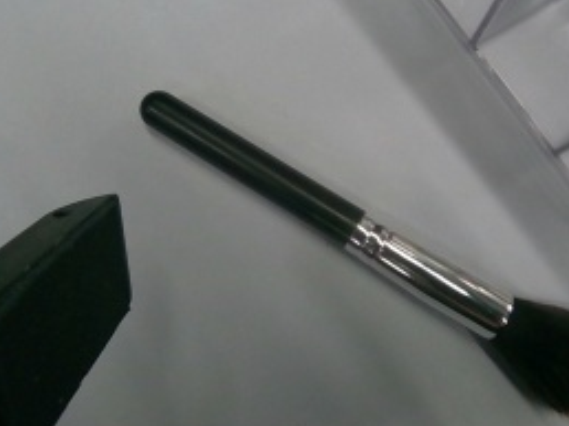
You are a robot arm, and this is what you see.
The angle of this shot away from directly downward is 9 degrees.
